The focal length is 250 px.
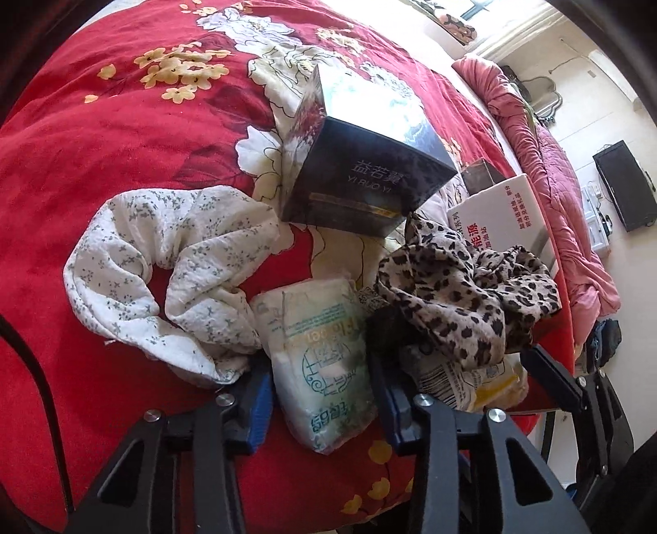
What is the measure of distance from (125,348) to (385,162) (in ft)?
0.461

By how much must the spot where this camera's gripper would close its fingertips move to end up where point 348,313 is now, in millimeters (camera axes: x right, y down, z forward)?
(11, -23, -17)

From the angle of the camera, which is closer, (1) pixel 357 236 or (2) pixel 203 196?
(2) pixel 203 196

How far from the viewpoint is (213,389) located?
91 mm

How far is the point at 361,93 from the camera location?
10.1 cm

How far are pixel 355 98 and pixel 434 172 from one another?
53 mm

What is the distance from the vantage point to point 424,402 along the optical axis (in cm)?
7.3

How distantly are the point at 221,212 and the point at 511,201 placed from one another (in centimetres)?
19.4

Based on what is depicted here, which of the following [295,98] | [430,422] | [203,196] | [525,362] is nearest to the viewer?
[430,422]

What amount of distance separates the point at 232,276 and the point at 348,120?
0.249ft

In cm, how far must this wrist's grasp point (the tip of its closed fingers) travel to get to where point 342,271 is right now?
4.7

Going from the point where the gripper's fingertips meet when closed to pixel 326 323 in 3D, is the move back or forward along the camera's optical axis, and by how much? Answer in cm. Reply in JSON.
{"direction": "back", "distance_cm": 2.3}

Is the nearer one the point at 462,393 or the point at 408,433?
the point at 408,433

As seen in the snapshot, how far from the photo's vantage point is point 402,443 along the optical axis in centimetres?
6.3

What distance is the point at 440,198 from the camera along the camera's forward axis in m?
0.197

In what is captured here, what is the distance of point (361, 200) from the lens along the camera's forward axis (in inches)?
4.96

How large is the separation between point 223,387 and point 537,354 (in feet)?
0.527

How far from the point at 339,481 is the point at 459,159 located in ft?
1.184

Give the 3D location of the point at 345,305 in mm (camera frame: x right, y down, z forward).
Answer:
(9, 8, 114)

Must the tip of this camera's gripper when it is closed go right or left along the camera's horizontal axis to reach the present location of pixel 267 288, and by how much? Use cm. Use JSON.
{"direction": "left", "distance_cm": 2.8}

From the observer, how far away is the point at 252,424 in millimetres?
69

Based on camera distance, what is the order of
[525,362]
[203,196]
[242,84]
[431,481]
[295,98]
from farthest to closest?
[295,98], [242,84], [525,362], [203,196], [431,481]

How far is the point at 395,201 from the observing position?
12.9 centimetres

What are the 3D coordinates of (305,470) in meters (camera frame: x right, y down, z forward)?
(-0.010, 0.087, 0.097)

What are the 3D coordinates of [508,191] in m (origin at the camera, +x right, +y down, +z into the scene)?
(0.141, -0.074, 0.147)

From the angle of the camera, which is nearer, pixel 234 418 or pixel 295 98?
pixel 234 418

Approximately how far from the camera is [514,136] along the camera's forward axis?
1.998 ft
